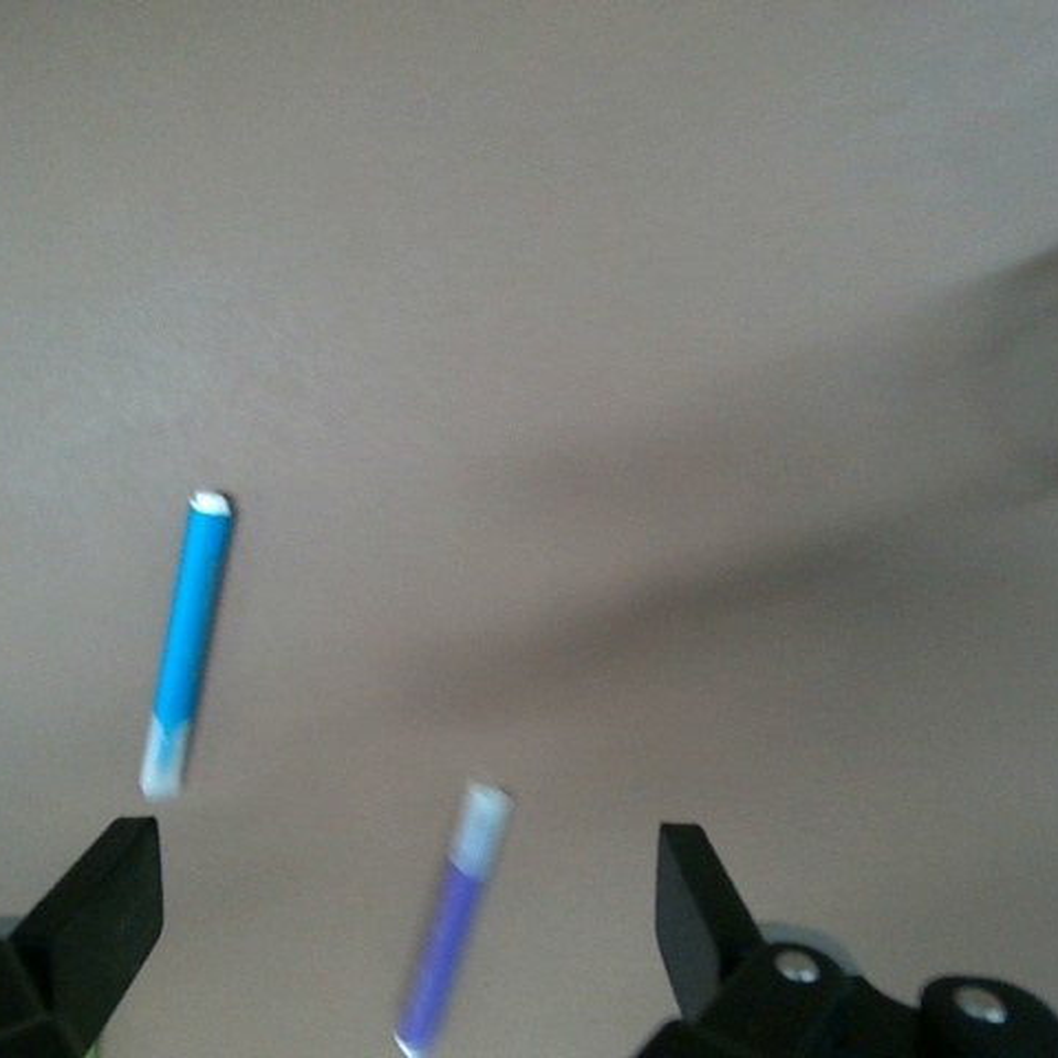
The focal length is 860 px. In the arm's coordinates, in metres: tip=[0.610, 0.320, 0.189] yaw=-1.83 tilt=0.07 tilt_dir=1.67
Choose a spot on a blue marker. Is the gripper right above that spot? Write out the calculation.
Blue marker: pixel (212, 516)
Where the gripper would land: (475, 610)
Offset right in the picture ≈ -0.105 m
Offset up in the picture ≈ 0.040 m
Picture right, in the arm's axes = (cos(yaw), sin(yaw)) = (cos(-1.83), sin(-1.83)) = (-0.256, -0.967)
Picture up, in the arm's axes = (-sin(yaw), cos(yaw)) = (0.967, -0.256)
Move = offset right × picture right + offset up × picture up = -0.105 × (-0.256, -0.967) + 0.040 × (0.967, -0.256) = (0.066, 0.091) m
Goal = tip + move = (0.610, 0.320) + (0.066, 0.091) = (0.676, 0.411) m
Length of the move = √(0.066² + 0.091²) = 0.112 m
Lined up (within 0.02 m)? 0.112 ≥ 0.02, so no
